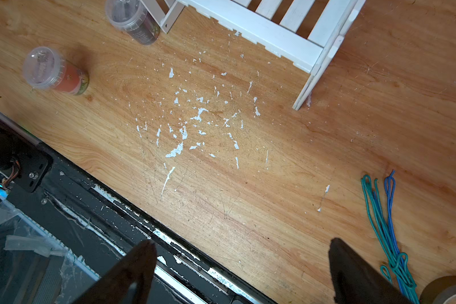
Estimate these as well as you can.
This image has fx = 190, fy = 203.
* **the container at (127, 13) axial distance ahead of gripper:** 12.3 inches
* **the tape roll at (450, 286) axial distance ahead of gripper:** 3.4 inches
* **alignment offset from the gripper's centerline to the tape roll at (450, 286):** right: 10.9 inches, down: 7.3 inches
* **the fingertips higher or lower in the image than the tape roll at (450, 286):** higher
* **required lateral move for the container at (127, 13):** left
